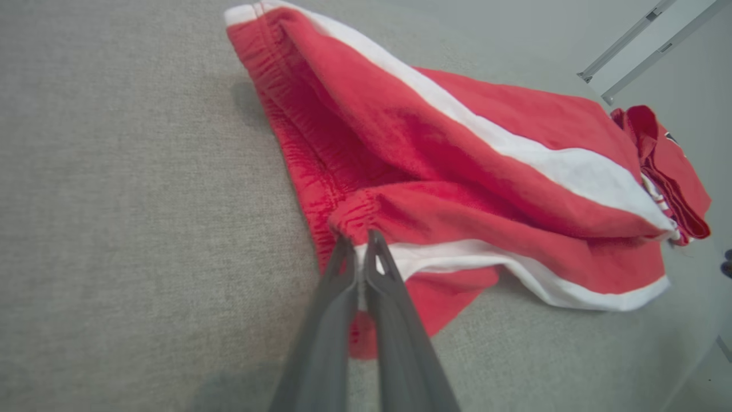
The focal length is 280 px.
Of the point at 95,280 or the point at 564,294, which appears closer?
the point at 95,280

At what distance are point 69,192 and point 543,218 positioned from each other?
7.88 inches

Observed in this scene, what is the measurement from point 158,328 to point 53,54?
14.0 centimetres

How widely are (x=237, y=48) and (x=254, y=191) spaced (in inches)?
2.31

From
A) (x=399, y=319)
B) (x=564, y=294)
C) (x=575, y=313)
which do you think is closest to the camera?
(x=399, y=319)

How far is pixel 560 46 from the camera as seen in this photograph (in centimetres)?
90.9

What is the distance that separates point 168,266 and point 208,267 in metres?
0.01

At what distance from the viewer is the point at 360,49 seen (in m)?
0.11

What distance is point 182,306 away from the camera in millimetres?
95

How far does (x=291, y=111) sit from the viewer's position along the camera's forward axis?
12.9cm

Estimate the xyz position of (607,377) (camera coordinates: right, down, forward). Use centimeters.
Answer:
(15.3, 11.2, 16.8)

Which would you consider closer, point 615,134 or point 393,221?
point 393,221

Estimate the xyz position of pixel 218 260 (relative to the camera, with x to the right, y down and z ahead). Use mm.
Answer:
(-55, 23, 106)

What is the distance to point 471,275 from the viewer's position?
0.13 meters

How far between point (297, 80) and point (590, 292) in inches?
7.45

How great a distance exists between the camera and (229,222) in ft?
0.37

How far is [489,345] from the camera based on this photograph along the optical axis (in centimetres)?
14.0

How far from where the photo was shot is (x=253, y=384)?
0.306 ft

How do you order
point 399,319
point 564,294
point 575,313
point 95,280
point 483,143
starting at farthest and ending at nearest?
1. point 575,313
2. point 564,294
3. point 483,143
4. point 95,280
5. point 399,319

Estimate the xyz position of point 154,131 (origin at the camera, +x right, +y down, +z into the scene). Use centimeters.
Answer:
(-9.1, -3.0, 12.1)

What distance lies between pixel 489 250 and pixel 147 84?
0.590 feet

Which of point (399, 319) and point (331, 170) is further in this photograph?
point (331, 170)

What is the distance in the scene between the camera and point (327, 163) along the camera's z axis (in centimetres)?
13.0
